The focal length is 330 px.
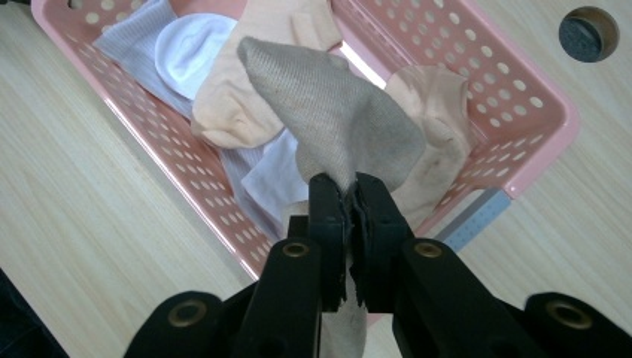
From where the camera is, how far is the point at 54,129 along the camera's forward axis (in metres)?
0.288

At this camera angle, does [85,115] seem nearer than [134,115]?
No

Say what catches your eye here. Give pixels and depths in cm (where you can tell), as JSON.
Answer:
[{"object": "grey-brown sock", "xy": [336, 112]}, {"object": "white sock", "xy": [196, 51], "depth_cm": 27.8}]

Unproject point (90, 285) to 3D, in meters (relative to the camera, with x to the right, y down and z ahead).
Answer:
(-0.194, 0.092, 0.277)

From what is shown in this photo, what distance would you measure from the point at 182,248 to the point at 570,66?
0.365 metres

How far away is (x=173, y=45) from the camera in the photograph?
0.274 metres

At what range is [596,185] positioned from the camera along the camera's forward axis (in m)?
0.266

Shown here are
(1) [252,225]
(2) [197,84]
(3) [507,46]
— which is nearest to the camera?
(3) [507,46]

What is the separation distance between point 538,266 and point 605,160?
0.105 meters

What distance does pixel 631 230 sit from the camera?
263 millimetres

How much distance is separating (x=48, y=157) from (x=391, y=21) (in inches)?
12.62

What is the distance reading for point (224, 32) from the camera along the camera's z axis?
280 millimetres

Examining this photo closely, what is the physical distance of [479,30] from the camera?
20.1 centimetres

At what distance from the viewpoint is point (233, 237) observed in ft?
0.645

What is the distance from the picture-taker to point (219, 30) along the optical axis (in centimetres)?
28.1

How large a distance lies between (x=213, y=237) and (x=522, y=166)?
232mm

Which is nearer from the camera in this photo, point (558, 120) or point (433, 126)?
point (558, 120)

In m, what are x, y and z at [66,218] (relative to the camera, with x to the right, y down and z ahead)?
(-0.218, 0.035, 0.282)
